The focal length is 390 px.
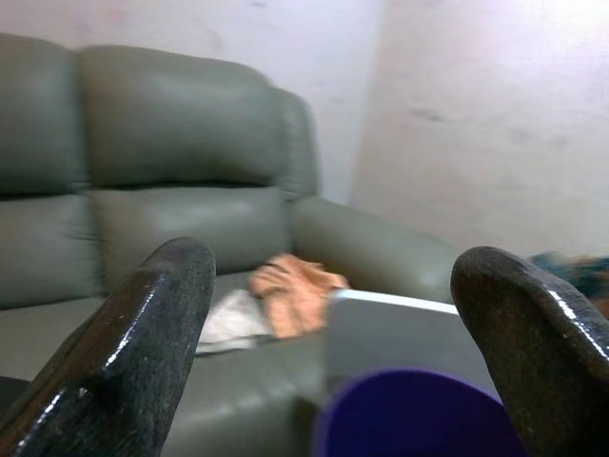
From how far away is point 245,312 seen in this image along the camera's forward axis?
86.3cm

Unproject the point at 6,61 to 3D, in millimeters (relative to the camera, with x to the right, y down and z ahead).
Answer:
(-639, -349, 804)

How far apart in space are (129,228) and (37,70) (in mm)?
388

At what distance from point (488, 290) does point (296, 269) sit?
0.925m

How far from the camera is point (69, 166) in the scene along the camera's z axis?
2.839ft

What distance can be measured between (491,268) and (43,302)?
0.978m

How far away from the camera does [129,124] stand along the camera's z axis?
89.3 centimetres

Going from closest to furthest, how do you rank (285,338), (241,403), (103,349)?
(103,349)
(241,403)
(285,338)

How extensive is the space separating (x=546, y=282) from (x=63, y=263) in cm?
97.5

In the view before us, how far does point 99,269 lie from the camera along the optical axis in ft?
2.922

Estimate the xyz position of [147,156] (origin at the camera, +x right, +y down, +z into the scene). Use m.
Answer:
(-0.391, -0.171, 0.927)

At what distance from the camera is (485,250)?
0.305 ft

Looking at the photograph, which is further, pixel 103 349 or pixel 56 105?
pixel 56 105

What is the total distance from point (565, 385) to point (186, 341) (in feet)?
0.234

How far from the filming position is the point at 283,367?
72.4 centimetres

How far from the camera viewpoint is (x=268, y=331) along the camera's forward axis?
0.833m

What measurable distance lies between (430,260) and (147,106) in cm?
76.1

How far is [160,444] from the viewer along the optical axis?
0.239ft

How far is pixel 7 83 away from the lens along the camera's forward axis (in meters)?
0.794

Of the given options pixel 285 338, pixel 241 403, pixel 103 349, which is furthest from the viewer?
pixel 285 338

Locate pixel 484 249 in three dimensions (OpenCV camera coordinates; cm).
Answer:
(4.3, 0.6, 9.4)

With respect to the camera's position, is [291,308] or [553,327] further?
[291,308]

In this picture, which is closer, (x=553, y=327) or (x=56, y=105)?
(x=553, y=327)
